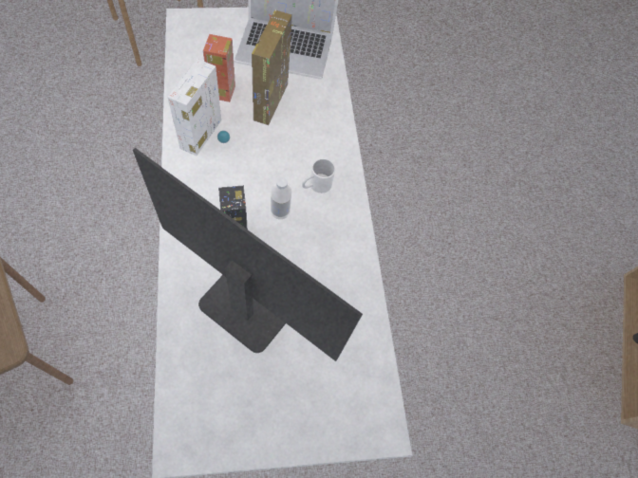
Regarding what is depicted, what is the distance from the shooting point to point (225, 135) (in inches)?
61.57

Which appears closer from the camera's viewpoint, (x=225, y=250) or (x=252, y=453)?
(x=225, y=250)

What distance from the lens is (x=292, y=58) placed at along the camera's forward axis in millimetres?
1762

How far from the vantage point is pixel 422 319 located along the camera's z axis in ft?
7.324

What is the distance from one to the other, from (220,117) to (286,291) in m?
0.785

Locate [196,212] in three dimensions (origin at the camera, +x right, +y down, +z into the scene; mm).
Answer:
(-251, -53, 1045)

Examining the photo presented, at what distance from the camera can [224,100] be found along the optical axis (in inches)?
65.44

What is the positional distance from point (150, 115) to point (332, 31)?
1.181 m

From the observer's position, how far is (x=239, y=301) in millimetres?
1241

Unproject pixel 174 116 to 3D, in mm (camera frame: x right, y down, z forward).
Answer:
(-405, -344, 1427)

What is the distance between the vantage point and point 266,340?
132.5 centimetres

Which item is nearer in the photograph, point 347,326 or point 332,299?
point 332,299

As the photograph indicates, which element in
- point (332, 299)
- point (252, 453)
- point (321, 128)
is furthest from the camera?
point (321, 128)

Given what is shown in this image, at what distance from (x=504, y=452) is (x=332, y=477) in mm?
672

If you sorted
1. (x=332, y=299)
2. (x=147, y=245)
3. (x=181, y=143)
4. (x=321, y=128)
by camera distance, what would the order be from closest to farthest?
(x=332, y=299), (x=181, y=143), (x=321, y=128), (x=147, y=245)

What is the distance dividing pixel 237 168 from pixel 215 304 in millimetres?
442

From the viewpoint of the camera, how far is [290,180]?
61.34 inches

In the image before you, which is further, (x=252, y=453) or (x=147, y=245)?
(x=147, y=245)

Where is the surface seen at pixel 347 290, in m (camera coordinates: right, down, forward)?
(0.079, 0.142, 1.418)

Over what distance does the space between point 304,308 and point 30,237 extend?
170.6 centimetres

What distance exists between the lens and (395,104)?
2.748m

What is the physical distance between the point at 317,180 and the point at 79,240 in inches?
51.36

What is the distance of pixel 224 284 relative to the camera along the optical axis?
1.381 m
